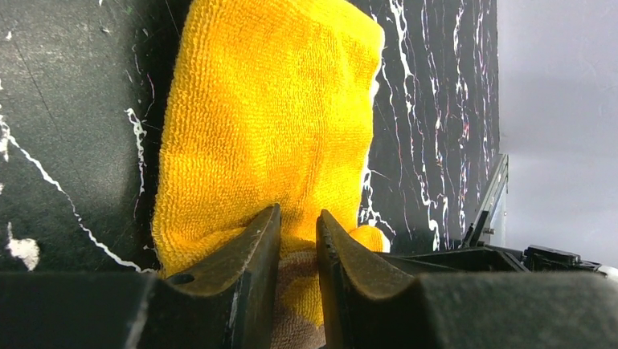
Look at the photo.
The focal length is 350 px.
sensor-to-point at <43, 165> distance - 8.9 cm
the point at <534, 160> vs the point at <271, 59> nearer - the point at <271, 59>
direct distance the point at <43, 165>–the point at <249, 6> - 7.7 cm
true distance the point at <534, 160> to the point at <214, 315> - 77.3 cm
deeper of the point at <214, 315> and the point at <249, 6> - the point at <249, 6>
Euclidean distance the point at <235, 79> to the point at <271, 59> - 2.0 cm
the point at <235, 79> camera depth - 11.7 cm
